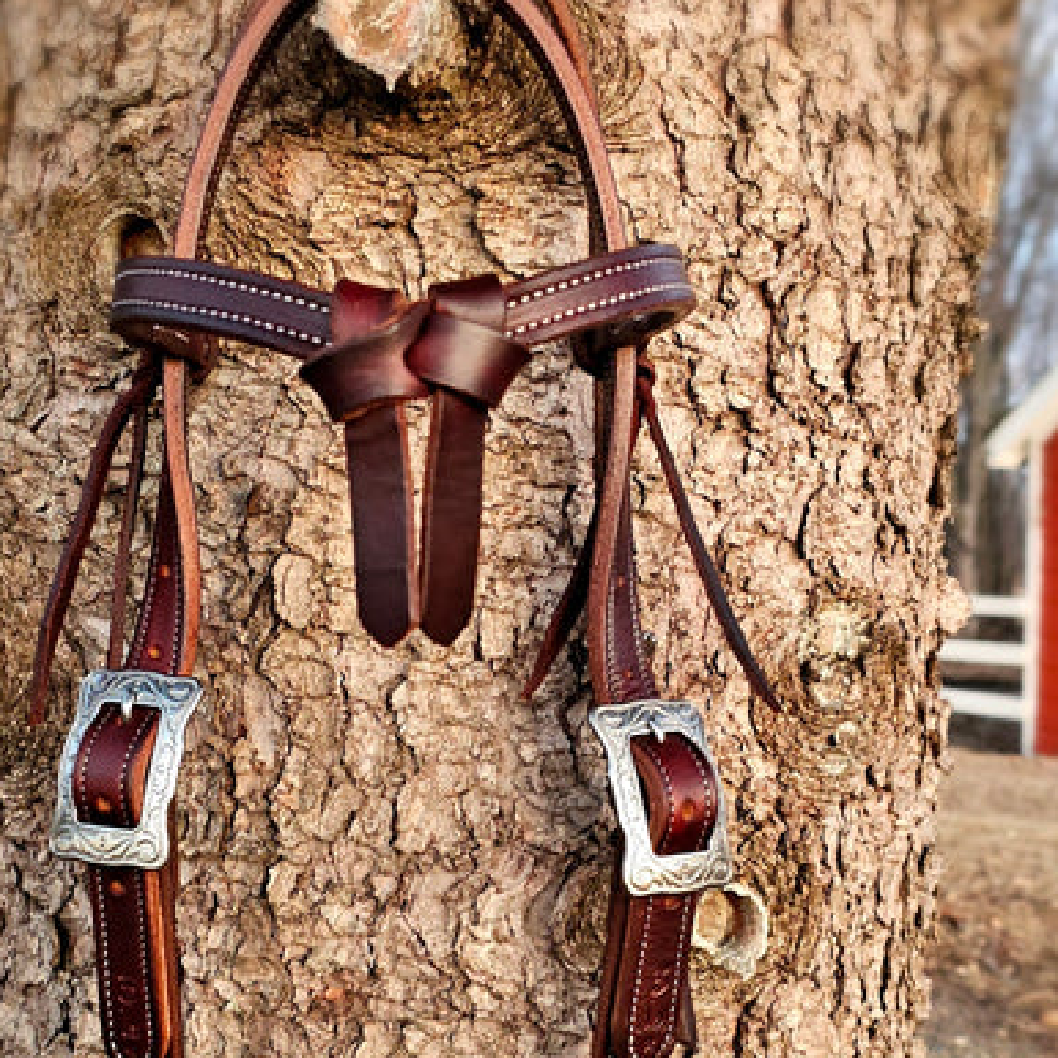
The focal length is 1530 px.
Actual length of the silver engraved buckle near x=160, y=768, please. Estimated 57 millimetres.
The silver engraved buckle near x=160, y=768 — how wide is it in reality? That'd be about 34 millimetres.
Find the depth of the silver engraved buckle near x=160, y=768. Somewhere near 427 millimetres.
